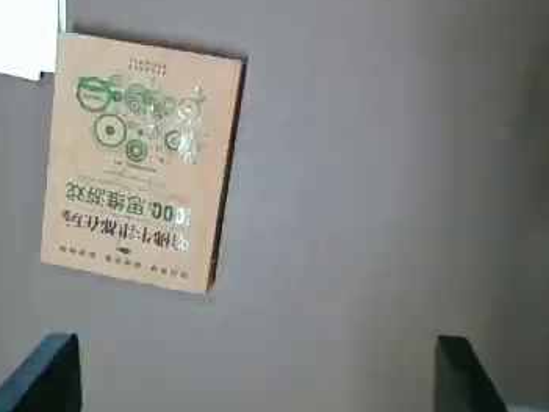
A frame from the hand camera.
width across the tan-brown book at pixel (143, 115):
173 millimeters
